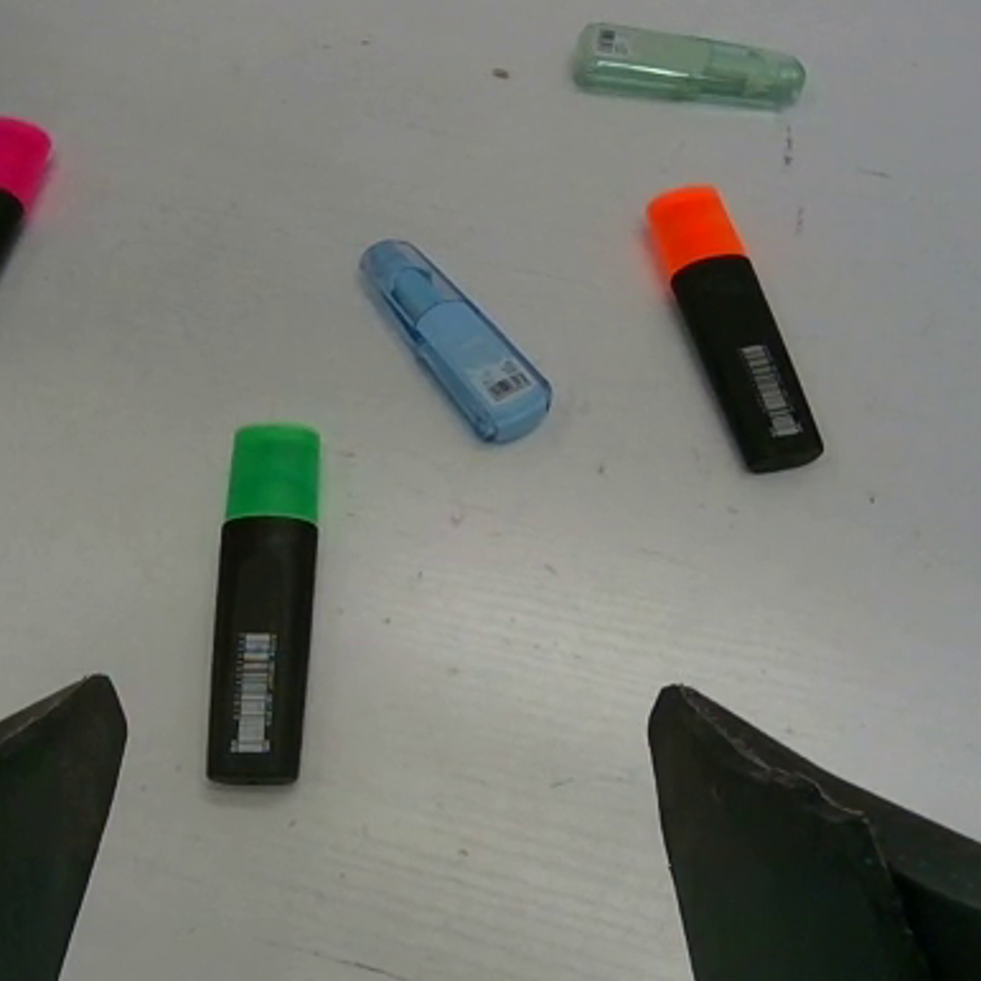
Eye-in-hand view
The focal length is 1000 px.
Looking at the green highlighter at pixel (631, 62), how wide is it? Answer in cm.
Around 2.5 centimeters, I'd say.
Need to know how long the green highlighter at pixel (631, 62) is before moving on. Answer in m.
About 0.084 meters.
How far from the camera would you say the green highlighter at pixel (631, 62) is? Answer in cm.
36.6 centimeters from the camera.
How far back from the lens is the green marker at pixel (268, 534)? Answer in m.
Roughly 0.277 meters from the viewpoint.
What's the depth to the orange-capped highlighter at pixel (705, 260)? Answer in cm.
Roughly 31.9 centimeters.
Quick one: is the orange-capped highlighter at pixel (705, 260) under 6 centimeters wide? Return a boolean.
true
